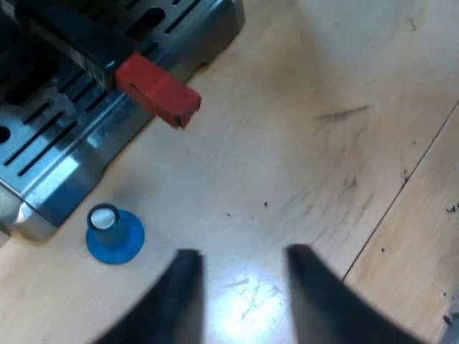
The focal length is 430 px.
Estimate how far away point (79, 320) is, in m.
0.379
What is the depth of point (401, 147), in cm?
46.7
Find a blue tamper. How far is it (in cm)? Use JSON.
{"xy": [115, 234], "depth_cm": 35.3}
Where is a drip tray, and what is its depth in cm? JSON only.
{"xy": [64, 127], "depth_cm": 38.0}
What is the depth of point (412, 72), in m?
0.504
